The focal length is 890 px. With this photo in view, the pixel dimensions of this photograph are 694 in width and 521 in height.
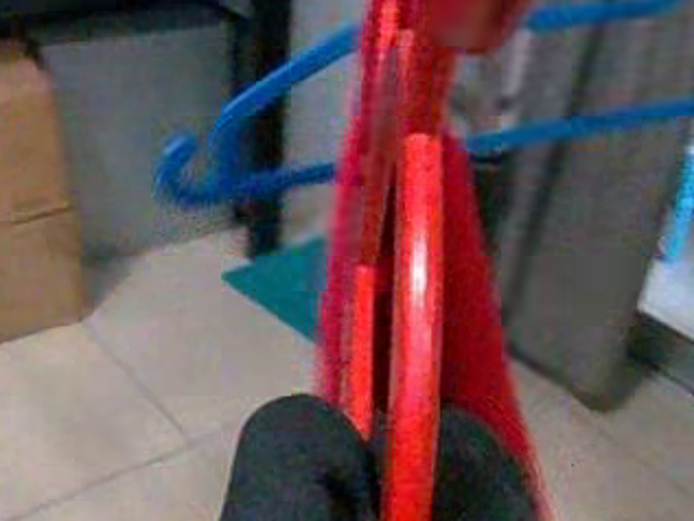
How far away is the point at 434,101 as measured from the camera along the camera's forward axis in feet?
0.266

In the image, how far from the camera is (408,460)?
6.9cm

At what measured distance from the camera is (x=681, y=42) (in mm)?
1092

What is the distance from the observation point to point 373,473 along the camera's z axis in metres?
0.079
